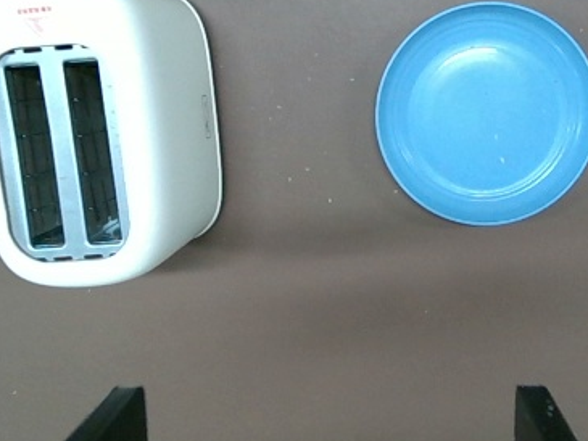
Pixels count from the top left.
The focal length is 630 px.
### Which object has the greater depth, the spot at [192, 346] or the spot at [398, 115]?
spot at [192, 346]

### Pick the farther one: the spot at [538, 428] or the spot at [78, 92].
spot at [78, 92]

### what is distance of the spot at [414, 276] to the camera
(Unit: centimetres) A rough figure will do. Leave out the unit.
60

### What's the camera depth reading for the spot at [308, 89] (centimetres)? A rough figure will do. Leave out the unit.
57

### What depth does the camera see the spot at [16, 303] at (centimetres)? A rough figure will do. Leave out the unit.
67

### What is the Euclidean distance between the spot at [414, 276] and the spot at [398, 115] (centimetres)? A rough figure will do. Leave out the unit.
16

### how far the spot at [192, 346] from the spot at [308, 89]
(Unit: centimetres) A rough figure will do. Leave out the unit.
28

